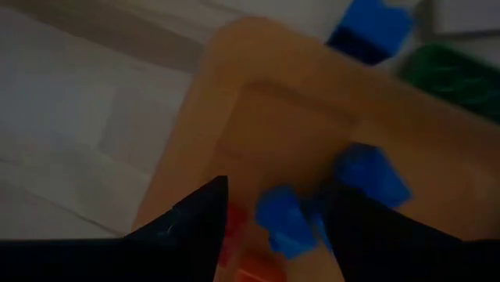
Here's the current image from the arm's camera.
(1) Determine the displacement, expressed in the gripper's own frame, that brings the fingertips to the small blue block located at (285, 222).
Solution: Right: 0.007 meters, down: 0.032 meters, forward: 0.016 meters.
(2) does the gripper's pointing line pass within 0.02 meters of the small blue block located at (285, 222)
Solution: No.
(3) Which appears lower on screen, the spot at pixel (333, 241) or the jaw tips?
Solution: The spot at pixel (333, 241).
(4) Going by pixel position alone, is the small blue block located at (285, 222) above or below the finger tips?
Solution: Below.
